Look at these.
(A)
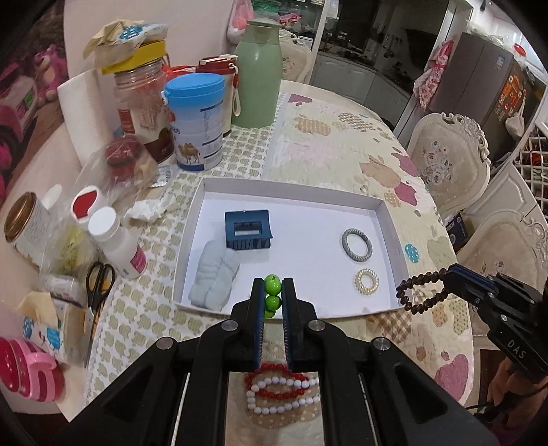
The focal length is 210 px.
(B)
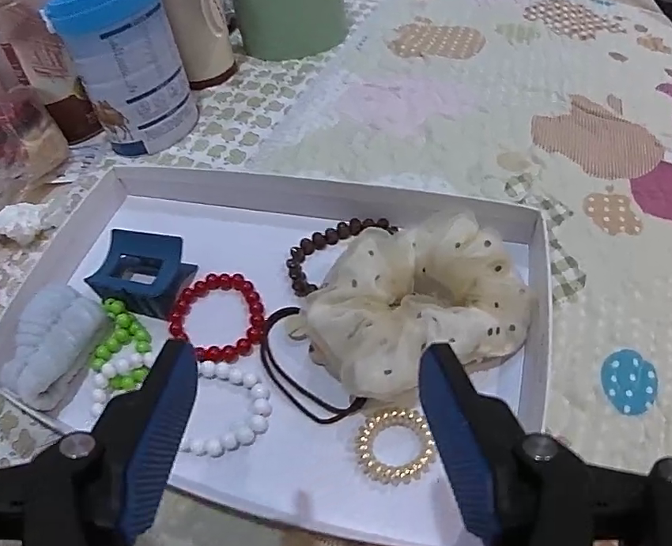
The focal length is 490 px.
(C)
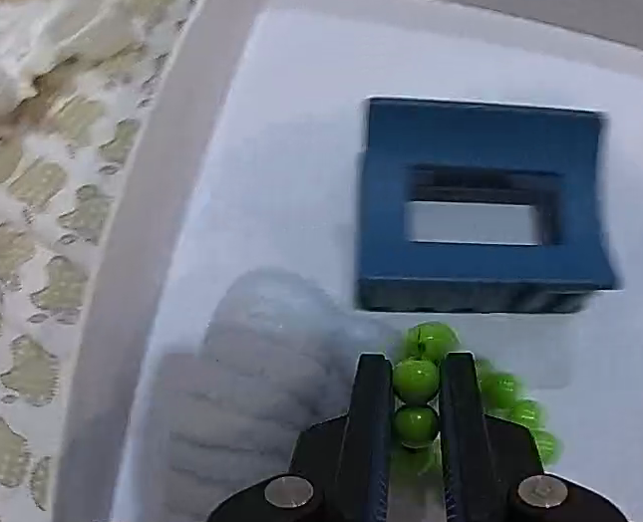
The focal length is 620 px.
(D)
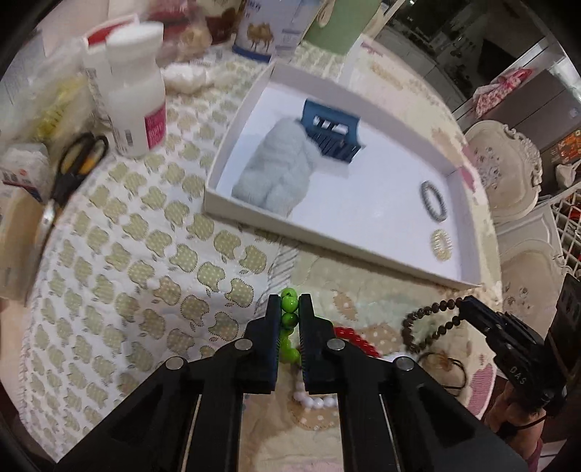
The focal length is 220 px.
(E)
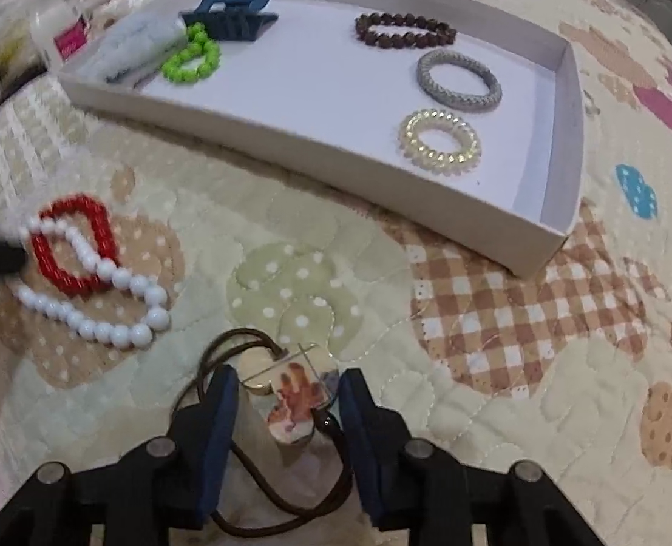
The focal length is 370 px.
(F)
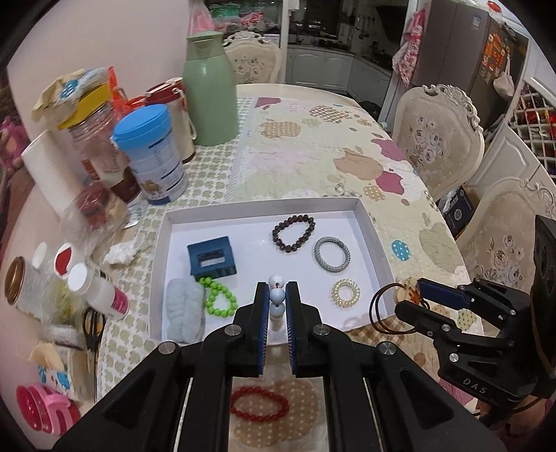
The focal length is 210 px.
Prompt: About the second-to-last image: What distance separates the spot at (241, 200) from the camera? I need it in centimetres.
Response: 16.8

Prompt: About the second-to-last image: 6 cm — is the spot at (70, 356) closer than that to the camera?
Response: no

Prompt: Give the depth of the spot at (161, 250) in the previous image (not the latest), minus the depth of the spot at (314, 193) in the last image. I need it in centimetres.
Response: -24.4

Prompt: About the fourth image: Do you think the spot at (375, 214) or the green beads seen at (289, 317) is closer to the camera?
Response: green beads seen at (289, 317)

